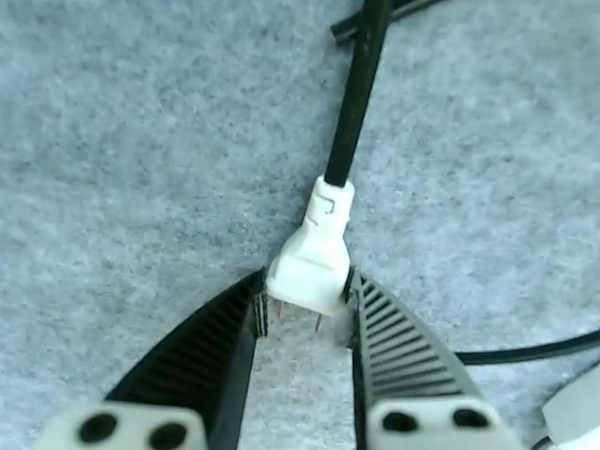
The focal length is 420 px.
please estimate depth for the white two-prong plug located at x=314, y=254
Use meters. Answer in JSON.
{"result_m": 0.109}
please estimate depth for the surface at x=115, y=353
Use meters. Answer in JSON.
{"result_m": 0.147}
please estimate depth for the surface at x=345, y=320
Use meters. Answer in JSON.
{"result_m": 0.133}
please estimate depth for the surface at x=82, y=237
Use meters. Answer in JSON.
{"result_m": 0.114}
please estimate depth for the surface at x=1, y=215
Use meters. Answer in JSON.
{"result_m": 0.110}
